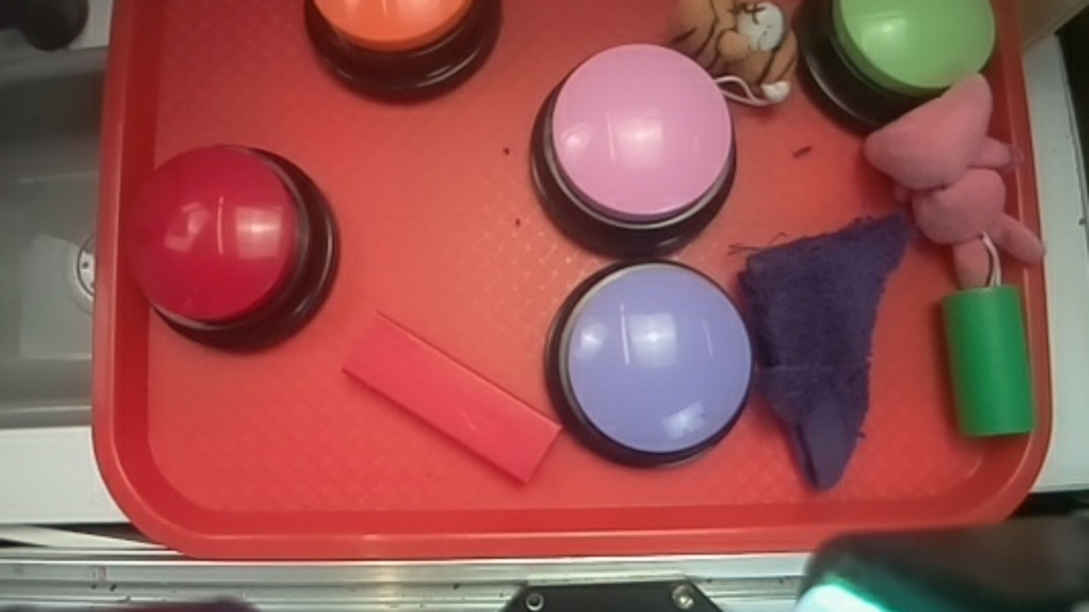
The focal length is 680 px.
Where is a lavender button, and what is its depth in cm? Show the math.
Position in the image: (651, 355)
Endpoints: (653, 264), (653, 464)
Size in the image = 464 - 264 = 200 px
True size ≈ 7.9 cm
Depth = focal length × true size / size in the image = 680 × 7.9 / 200 = 26.9 cm
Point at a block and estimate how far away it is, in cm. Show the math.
Position in the image: (453, 398)
Endpoints: (357, 339), (544, 457)
Size in the image = √((544 - 357)² + (457 - 339)²) = 221 px
True size ≈ 9.0 cm
Depth = focal length × true size / size in the image = 680 × 9.0 / 221 = 27.7 cm
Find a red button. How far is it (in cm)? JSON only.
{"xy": [225, 241], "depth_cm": 25.5}
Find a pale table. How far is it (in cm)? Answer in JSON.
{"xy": [1077, 211], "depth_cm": 29.1}
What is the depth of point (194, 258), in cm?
25.5
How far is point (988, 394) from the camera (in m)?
0.270
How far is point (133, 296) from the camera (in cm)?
27.7
